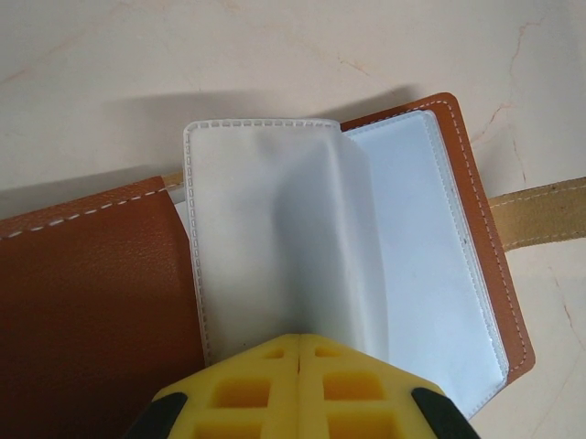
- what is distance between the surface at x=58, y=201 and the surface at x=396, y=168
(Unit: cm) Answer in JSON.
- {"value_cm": 8.7}
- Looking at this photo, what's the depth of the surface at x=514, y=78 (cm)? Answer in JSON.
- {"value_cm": 17.4}
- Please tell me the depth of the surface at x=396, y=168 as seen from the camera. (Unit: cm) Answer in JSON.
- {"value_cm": 10.8}
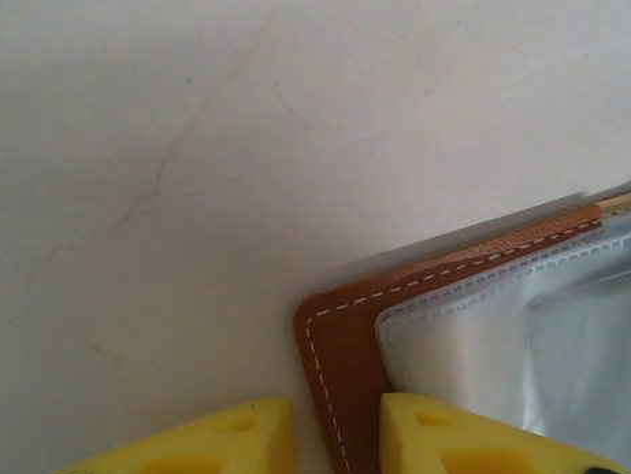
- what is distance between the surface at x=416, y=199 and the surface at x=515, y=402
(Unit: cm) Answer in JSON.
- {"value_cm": 4.1}
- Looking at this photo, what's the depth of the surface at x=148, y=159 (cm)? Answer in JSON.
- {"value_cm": 7.8}
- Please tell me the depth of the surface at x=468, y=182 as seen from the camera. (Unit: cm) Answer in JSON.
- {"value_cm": 8.9}
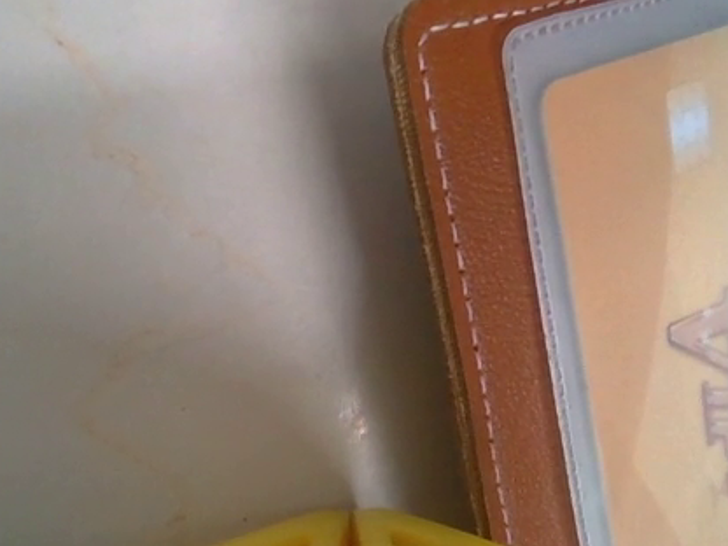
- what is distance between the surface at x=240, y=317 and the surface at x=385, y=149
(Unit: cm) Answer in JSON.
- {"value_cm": 2.6}
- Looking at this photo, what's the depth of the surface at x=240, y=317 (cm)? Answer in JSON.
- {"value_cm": 7.7}
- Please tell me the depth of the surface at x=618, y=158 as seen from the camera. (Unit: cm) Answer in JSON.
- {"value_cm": 7.9}
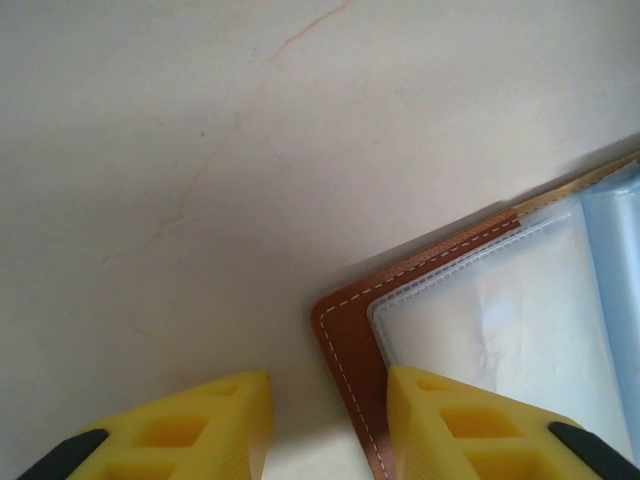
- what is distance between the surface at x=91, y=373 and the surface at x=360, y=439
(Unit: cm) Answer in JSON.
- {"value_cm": 6.3}
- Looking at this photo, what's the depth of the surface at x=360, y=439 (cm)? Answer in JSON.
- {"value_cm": 9.6}
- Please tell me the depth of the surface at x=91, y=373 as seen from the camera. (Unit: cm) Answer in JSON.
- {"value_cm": 8.2}
